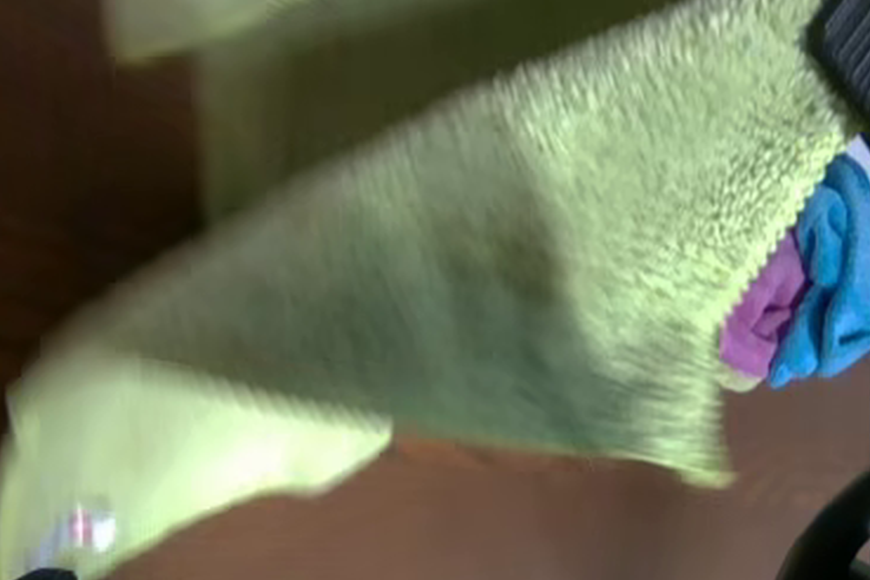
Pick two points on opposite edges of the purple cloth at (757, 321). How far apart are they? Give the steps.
Actual size ≈ 11.5 cm
Opposite edges: (738, 368), (794, 238)
Apparent size = √((794 − 738)² + (368 − 238)²) = 142 px
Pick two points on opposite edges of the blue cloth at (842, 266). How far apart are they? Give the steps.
Actual size ≈ 17.6 cm
Opposite edges: (823, 376), (860, 165)
Apparent size = √((860 − 823)² + (376 − 165)²) = 214 px
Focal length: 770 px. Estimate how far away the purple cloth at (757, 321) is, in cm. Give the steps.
Distance from the camera = focal length × actual size ÷ apparent size = 770 × 11.5 ÷ 142 = 62.4 cm
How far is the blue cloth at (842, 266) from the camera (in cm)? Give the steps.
Distance from the camera = focal length × actual size ÷ apparent size = 770 × 17.6 ÷ 214 = 63.3 cm
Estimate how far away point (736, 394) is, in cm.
68.0
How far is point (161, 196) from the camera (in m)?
0.308
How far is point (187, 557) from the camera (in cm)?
31.0
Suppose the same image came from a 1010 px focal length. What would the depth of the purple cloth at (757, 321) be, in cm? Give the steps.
Distance from the camera = focal length × actual size ÷ apparent size = 1010 × 11.5 ÷ 142 = 81.8 cm
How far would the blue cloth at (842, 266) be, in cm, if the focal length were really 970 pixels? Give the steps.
Distance from the camera = focal length × actual size ÷ apparent size = 970 × 17.6 ÷ 214 = 79.8 cm
